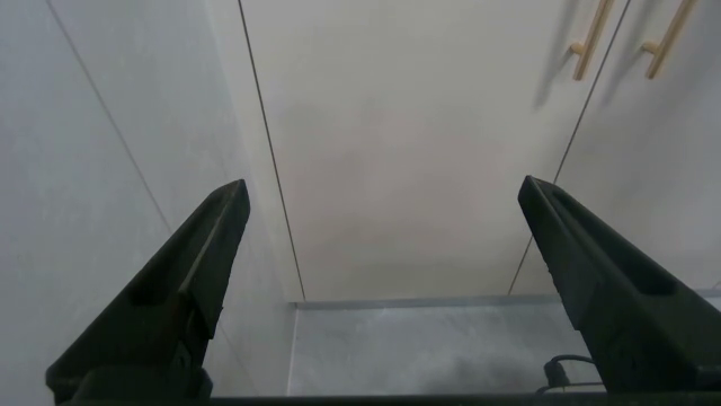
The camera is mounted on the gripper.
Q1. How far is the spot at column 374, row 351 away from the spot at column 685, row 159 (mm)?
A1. It's about 583 millimeters.

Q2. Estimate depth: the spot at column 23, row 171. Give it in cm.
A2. It's about 15.0 centimeters away.

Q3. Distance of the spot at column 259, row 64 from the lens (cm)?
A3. Around 39.1 centimeters.

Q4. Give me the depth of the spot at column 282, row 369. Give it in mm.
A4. I'd say 633 millimeters.

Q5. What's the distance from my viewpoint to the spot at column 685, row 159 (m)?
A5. I'd say 0.473 meters.

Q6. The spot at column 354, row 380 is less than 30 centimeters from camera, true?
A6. No.

